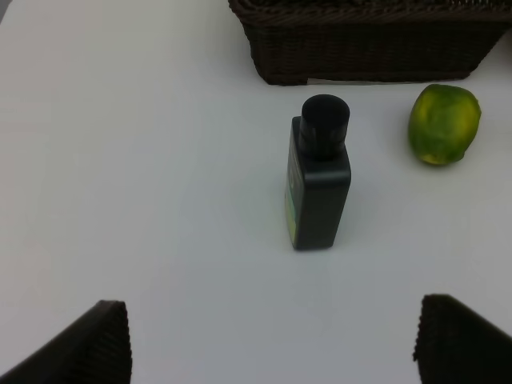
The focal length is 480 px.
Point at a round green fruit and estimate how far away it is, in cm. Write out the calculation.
Pixel: (444, 123)
Edge pixels: (434, 165), (452, 86)
Size in the image = √((452 - 434)² + (165 - 86)²) = 81 px
Actual size ≈ 7.7 cm
Distance = focal length × actual size / size in the image = 480 × 7.7 / 81 = 45.6 cm
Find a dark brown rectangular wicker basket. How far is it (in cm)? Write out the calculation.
Pixel: (368, 48)
Edge pixels: (249, 42), (496, 42)
Size in the image = 496 - 249 = 247 px
Actual size ≈ 24.4 cm
Distance = focal length × actual size / size in the image = 480 × 24.4 / 247 = 47.4 cm
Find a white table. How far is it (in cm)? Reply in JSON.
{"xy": [121, 160], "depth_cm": 46.8}
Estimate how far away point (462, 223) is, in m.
0.432
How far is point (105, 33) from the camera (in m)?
0.582
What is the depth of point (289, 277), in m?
0.398
